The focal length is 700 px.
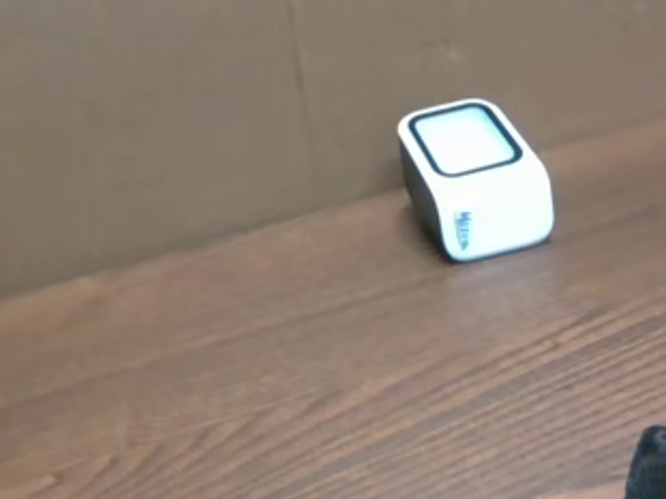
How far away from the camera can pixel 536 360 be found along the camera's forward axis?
453mm

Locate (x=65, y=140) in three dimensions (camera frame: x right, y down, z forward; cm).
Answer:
(-24.0, -9.8, 59.6)

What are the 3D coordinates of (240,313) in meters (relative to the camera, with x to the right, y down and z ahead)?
(-0.074, 0.050, 0.548)

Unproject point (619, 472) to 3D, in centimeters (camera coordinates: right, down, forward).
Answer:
(14.3, 11.2, 37.3)

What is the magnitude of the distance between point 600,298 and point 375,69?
288mm

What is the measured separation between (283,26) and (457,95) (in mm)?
184

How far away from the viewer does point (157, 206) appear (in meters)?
0.644

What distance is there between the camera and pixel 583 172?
671mm

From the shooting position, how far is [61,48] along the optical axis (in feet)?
1.849

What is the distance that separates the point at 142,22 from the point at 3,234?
0.767ft

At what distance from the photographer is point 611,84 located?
72.4cm

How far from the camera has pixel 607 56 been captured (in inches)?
28.00

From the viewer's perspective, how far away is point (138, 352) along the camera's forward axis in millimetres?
521

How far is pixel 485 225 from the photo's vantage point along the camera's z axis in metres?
0.552

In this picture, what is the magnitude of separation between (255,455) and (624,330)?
0.804ft

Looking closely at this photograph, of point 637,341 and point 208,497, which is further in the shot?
point 637,341

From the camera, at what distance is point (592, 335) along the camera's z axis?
0.469m

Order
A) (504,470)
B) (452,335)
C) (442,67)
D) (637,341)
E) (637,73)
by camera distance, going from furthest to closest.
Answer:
(637,73) → (442,67) → (452,335) → (637,341) → (504,470)

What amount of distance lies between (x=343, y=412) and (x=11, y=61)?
1.310 feet

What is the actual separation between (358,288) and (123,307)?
20.1 centimetres

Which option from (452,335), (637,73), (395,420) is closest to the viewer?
(395,420)

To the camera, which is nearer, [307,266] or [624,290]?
[624,290]

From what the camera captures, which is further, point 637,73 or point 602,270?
point 637,73
